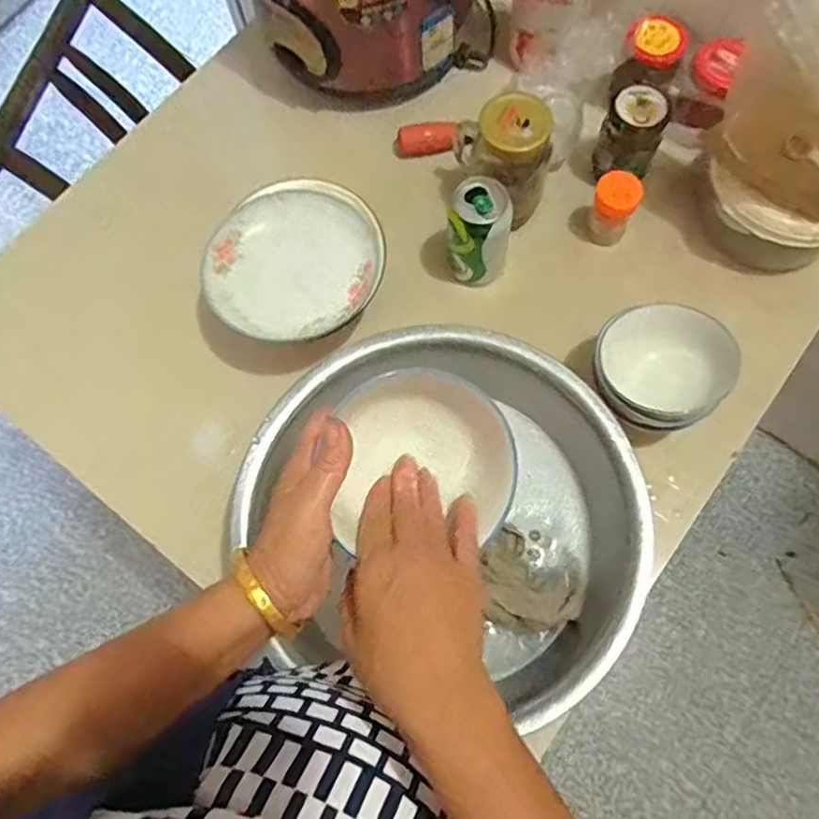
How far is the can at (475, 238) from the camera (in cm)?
68.9
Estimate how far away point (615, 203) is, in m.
0.688
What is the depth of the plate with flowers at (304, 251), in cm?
66.4
